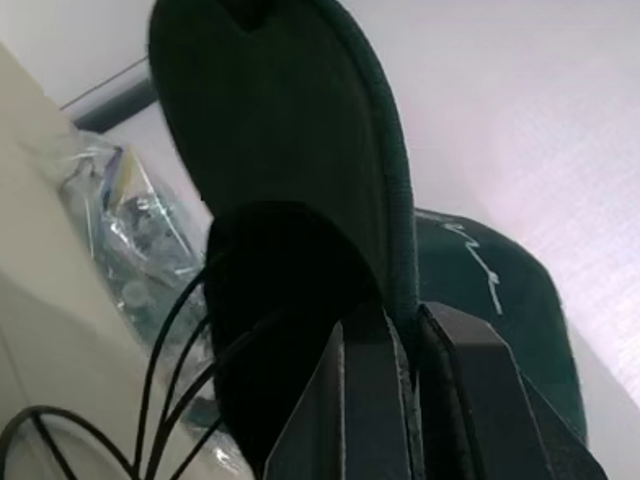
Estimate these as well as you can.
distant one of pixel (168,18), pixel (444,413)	Pixel (168,18).
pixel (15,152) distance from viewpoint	48.8 cm.
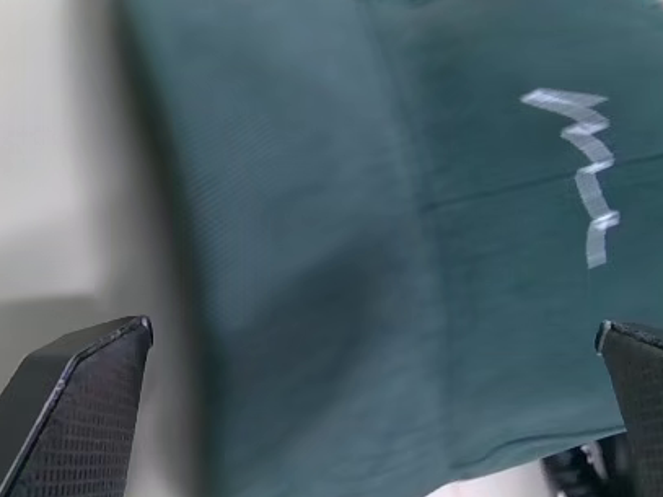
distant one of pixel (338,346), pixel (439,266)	Pixel (439,266).
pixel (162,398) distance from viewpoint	11.2 cm.
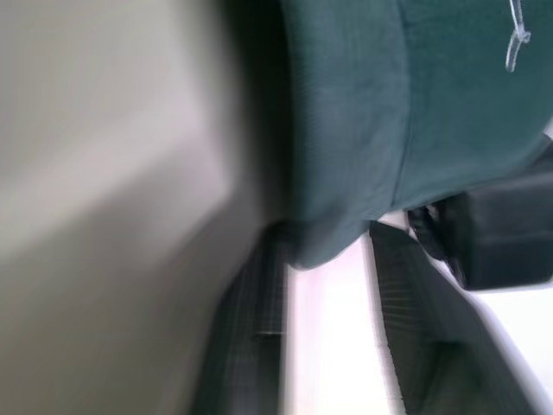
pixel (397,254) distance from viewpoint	7.8 cm.
